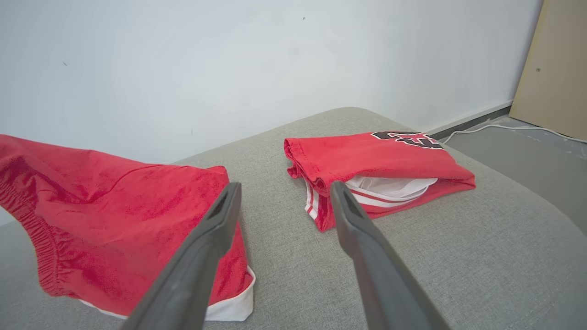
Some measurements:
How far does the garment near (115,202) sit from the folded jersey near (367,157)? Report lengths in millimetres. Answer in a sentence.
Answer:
Measured point to point, the folded jersey near (367,157) and the garment near (115,202) are 261 mm apart.
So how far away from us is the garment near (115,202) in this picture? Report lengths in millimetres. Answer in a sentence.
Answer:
Looking through the camera, the garment near (115,202) is about 212 mm away.
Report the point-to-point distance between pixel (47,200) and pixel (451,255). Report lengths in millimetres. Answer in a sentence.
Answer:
Measured in 3D, the distance from pixel (47,200) to pixel (451,255) is 376 mm.
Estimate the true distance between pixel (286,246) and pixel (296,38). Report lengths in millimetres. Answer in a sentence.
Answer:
The actual distance between pixel (286,246) and pixel (296,38) is close to 531 mm.
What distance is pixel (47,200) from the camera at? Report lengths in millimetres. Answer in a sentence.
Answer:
Judging by eye, pixel (47,200) is 188 mm from the camera.
